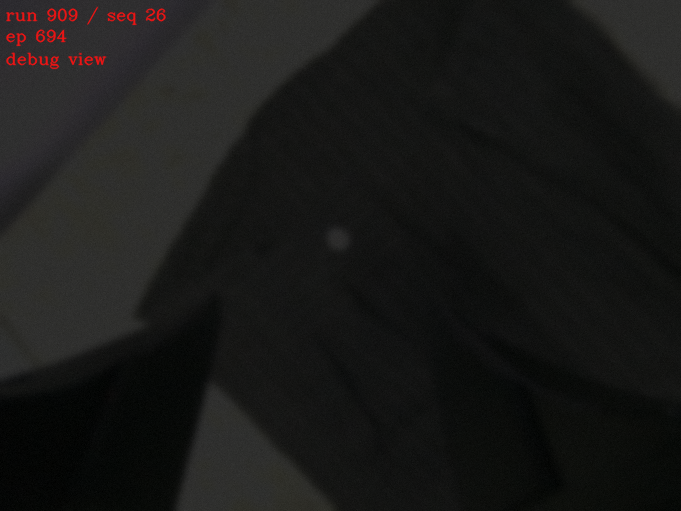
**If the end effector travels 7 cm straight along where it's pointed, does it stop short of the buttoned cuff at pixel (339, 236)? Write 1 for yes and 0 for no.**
1

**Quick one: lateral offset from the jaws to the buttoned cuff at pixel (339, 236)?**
Right by 0.5 cm

